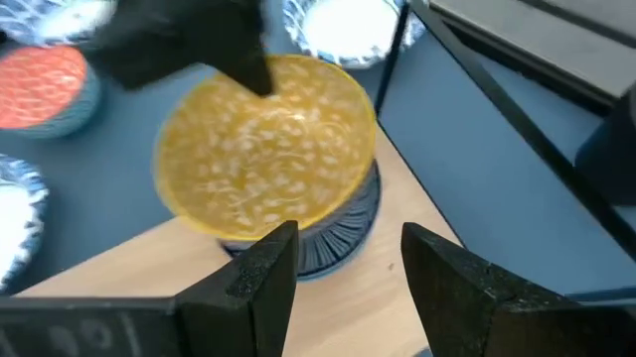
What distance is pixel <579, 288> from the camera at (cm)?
About 30.1 cm from the camera.
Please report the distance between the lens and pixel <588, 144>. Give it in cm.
I'd estimate 33.0 cm.
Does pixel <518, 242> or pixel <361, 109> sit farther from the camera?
Pixel <518, 242> is the farther one.
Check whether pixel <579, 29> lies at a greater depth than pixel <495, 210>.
Yes
